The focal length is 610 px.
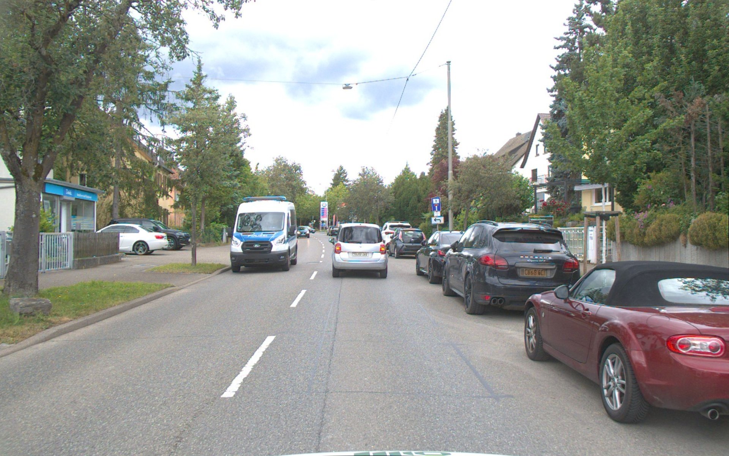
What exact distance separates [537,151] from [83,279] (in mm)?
59790

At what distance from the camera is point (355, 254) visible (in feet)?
57.3

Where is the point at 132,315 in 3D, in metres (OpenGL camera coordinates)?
(-4.38, -1.61, -11.26)

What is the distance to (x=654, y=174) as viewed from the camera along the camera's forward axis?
739 inches

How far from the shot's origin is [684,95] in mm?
16784

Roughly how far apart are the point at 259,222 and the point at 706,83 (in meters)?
16.0

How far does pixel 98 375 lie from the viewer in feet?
21.3

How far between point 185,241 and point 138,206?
8.02m

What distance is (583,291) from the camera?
631 cm

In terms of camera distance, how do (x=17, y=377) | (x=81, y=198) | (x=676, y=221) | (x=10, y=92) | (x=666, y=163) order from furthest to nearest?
1. (x=81, y=198)
2. (x=666, y=163)
3. (x=676, y=221)
4. (x=10, y=92)
5. (x=17, y=377)

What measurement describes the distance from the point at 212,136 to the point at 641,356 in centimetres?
1811

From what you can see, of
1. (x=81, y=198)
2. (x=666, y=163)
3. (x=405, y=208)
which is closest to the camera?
(x=666, y=163)

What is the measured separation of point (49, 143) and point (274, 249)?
34.5 feet

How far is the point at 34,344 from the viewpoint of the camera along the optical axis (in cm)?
831

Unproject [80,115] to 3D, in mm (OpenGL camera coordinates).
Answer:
(-5245, 1871, -11102)

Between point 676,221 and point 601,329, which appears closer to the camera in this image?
point 601,329

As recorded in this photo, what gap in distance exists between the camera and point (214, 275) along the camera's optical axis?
20.0 metres

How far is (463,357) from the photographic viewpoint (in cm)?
734

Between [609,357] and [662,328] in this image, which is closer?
[662,328]

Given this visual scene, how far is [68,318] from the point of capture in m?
10.2

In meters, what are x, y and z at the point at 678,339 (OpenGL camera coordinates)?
(2.26, -0.81, -4.50)

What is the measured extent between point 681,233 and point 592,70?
5344 mm
